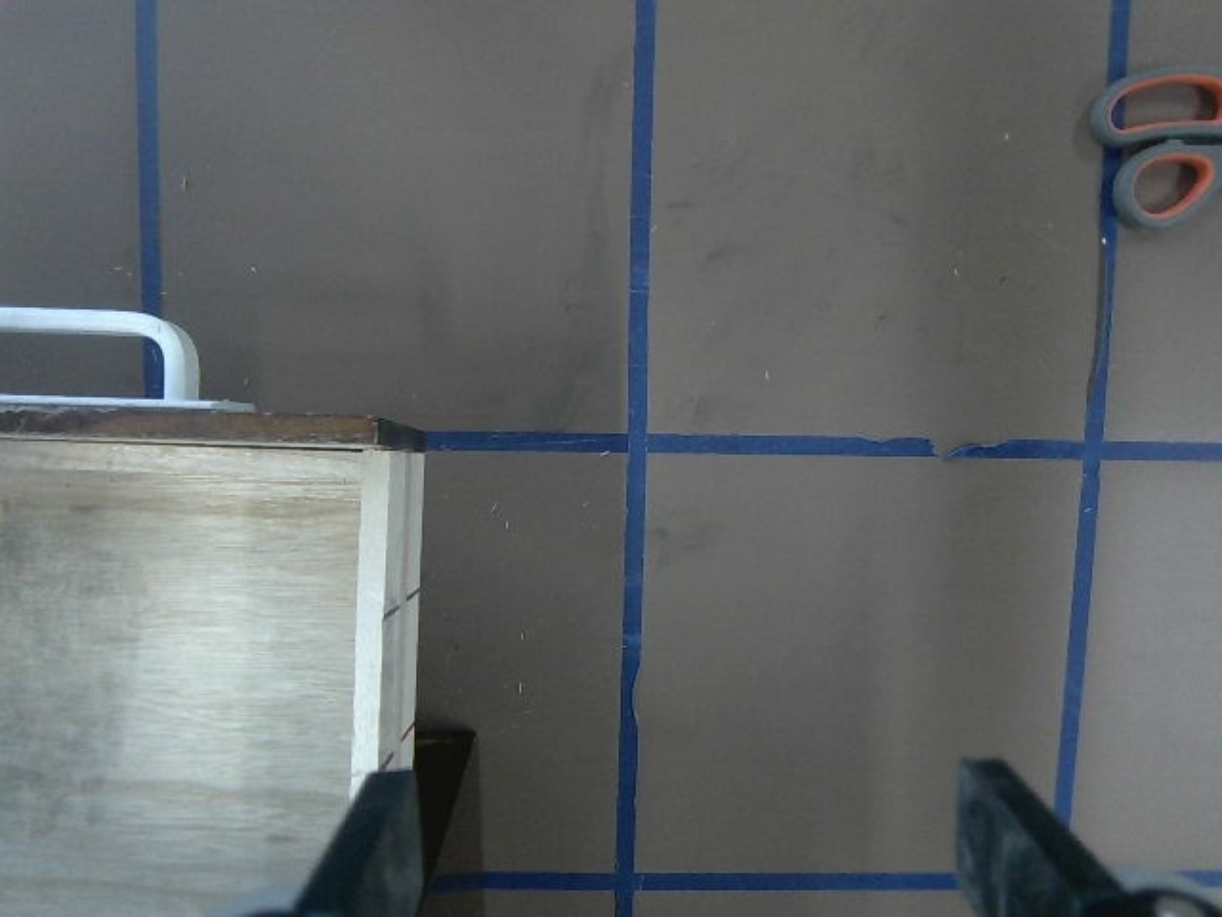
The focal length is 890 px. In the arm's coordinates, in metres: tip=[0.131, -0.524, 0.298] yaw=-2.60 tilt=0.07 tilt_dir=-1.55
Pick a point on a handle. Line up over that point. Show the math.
Handle: at (1117, 90)
Where the gripper would land: (625, 546)
Error right in the picture ≈ 0.246 m
Error up in the picture ≈ 0.221 m
Picture right, in the arm's axes = (cos(yaw), sin(yaw)) = (cos(-2.60), sin(-2.60)) = (-0.857, -0.516)
Picture up, in the arm's axes = (-sin(yaw), cos(yaw)) = (0.516, -0.857)
Move = error right × picture right + error up × picture up = 0.246 × (-0.857, -0.516) + 0.221 × (0.516, -0.857) = (-0.097, -0.316) m
New position = tip + move = (0.131, -0.524) + (-0.097, -0.316) = (0.034, -0.840) m
Distance to move = √((-0.097)² + (-0.316)²) = 0.331 m
Lined up before the move (within 0.02 m)? 0.331 ≥ 0.02, so no
